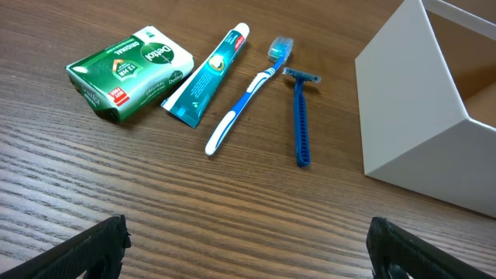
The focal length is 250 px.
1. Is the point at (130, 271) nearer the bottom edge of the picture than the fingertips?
Yes.
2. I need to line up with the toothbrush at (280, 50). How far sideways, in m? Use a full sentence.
Laterally, the toothbrush at (280, 50) lies away from the gripper tips by 0.037 m right.
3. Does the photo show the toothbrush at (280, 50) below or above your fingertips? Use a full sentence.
The toothbrush at (280, 50) appears above the fingertips in the photo.
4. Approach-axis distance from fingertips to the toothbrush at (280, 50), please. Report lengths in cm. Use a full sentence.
Measured along the approach axis, the fingertips are short of the toothbrush at (280, 50) by 24.1 cm.
